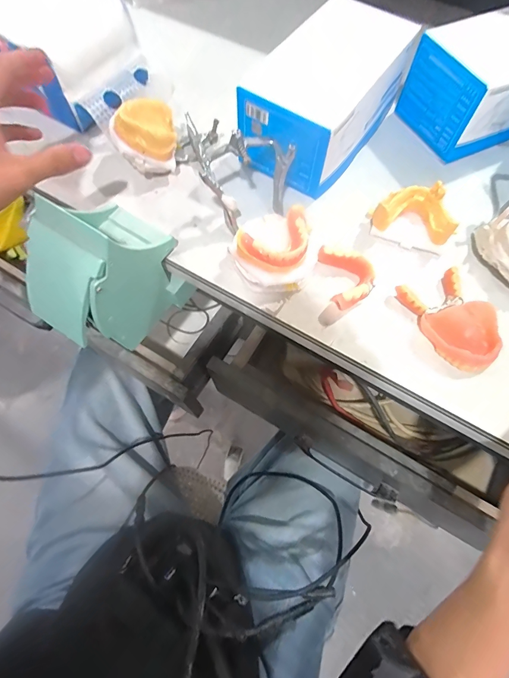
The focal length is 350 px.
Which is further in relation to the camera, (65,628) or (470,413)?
(65,628)

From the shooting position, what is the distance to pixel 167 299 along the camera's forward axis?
0.38 m

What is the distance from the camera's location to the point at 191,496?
56.1cm

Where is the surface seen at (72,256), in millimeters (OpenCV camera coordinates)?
(-140, -64, 274)

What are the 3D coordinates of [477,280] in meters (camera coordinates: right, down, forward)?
(0.211, -0.055, 0.328)

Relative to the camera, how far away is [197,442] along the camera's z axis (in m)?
1.02

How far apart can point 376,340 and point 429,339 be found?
1.80 inches

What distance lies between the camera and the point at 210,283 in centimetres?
33.0

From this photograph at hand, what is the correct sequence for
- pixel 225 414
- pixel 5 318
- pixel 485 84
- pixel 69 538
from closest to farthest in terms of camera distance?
1. pixel 485 84
2. pixel 69 538
3. pixel 225 414
4. pixel 5 318

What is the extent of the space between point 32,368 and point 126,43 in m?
1.08

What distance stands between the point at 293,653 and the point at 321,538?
118 millimetres

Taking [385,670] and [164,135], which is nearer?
[385,670]

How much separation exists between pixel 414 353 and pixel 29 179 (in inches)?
13.28

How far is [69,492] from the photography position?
0.48 m

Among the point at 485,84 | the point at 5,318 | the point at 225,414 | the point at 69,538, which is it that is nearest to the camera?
the point at 485,84

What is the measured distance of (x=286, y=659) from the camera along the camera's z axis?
1.245 feet

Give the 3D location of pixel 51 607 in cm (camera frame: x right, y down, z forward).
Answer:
(-22.9, 30.3, 40.4)

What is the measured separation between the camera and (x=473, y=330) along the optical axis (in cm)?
29.6

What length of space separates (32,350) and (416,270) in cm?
123.0

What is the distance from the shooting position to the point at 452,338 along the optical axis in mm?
298

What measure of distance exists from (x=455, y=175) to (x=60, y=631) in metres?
0.62

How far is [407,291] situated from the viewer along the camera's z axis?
30.8cm

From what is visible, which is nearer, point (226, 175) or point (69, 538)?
point (226, 175)
